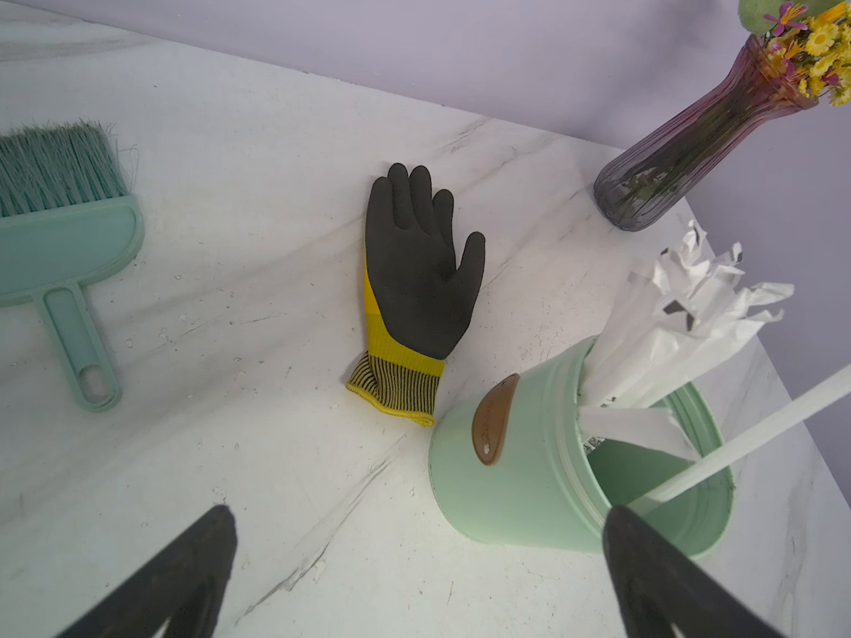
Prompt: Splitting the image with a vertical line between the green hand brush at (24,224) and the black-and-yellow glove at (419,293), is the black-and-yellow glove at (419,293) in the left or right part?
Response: right

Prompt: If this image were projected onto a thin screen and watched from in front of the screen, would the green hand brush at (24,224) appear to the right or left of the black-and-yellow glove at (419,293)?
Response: left

